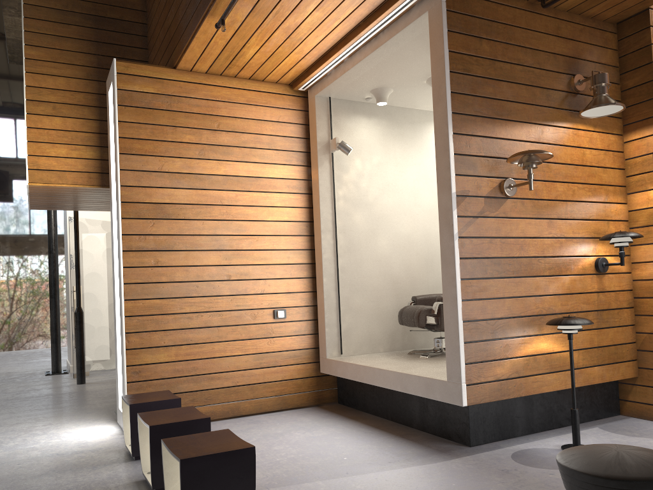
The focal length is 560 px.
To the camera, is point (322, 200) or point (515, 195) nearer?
point (515, 195)

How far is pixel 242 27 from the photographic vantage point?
4185mm

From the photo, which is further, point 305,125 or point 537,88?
point 305,125

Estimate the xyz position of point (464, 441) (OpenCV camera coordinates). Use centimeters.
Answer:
(94, 114, 383)

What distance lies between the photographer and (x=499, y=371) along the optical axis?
370cm

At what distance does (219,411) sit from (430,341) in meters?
2.23

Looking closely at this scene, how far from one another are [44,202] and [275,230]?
2.94 m

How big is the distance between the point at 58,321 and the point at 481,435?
7.21m

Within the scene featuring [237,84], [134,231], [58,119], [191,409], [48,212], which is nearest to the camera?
[191,409]

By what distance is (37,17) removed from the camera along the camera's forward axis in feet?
18.0

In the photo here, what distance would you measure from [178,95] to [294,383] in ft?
9.10

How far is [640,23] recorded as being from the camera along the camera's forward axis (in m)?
4.25

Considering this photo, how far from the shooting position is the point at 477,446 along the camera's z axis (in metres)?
3.78

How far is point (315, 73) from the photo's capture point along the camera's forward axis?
4955 millimetres

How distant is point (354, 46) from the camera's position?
14.6 feet

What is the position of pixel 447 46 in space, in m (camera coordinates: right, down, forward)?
(0.78, -1.45, 3.63)

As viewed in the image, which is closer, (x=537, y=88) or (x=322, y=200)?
(x=537, y=88)

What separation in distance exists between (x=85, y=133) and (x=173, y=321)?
2283 millimetres

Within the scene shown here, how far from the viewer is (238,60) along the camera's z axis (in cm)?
476

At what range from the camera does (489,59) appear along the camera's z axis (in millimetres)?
3812

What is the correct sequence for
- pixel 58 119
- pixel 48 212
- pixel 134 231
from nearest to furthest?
pixel 134 231, pixel 58 119, pixel 48 212

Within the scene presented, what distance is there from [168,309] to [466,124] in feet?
9.18

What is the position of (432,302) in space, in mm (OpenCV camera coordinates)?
(1014, 275, 5395)
